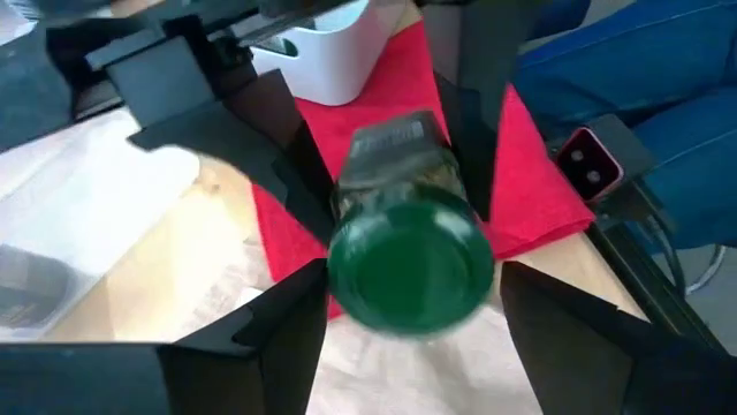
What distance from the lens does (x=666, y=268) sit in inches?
9.62

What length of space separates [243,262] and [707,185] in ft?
1.87

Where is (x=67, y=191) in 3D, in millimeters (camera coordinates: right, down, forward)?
(-245, -15, 296)

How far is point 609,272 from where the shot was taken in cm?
25.5

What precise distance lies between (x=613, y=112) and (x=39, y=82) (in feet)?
2.43

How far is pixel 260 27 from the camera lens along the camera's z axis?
98 mm

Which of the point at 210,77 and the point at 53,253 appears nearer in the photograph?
the point at 210,77

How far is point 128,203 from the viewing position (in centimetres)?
29.0

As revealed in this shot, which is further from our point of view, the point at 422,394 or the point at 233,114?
the point at 422,394

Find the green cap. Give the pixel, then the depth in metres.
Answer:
[411,271], 0.096 metres

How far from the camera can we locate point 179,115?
9.1 cm

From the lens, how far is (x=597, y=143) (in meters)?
0.24

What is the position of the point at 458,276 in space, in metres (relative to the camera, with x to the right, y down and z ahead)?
(0.022, 0.017, 0.095)

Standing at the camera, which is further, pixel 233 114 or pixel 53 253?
pixel 53 253

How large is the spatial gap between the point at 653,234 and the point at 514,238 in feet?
0.27

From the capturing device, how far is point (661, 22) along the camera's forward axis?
0.55 meters

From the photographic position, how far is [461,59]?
92 mm

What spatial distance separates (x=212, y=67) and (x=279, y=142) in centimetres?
2.5
